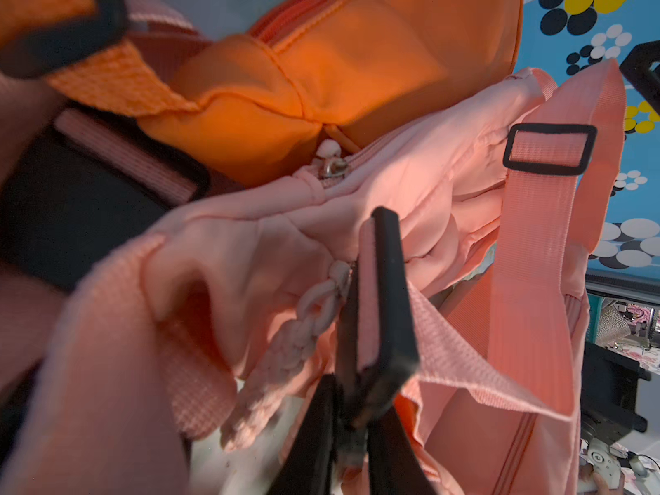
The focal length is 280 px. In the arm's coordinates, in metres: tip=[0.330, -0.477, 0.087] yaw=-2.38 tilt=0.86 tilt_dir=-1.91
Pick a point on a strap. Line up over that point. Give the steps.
Strap: pixel (110, 81)
Where the gripper would land: (294, 356)
Gap right in the picture ~ -0.053 m
Gap up in the picture ~ 0.086 m
Picture right, in the arm's axes = (cos(yaw), sin(yaw)) = (cos(-2.38), sin(-2.38)) = (-0.724, -0.690)
Picture up, in the arm's axes = (-sin(yaw), cos(yaw)) = (0.690, -0.724)
Move = gap right * picture right + gap up * picture up = -0.053 * (-0.724, -0.690) + 0.086 * (0.690, -0.724) = (0.098, -0.026) m
New position = tip + move = (0.330, -0.477) + (0.098, -0.026) = (0.428, -0.503) m
Length of the move = sqrt(0.098**2 + (-0.026)**2) = 0.101 m
Already lined up (within 0.02 m)? 0.101 >= 0.02, so no
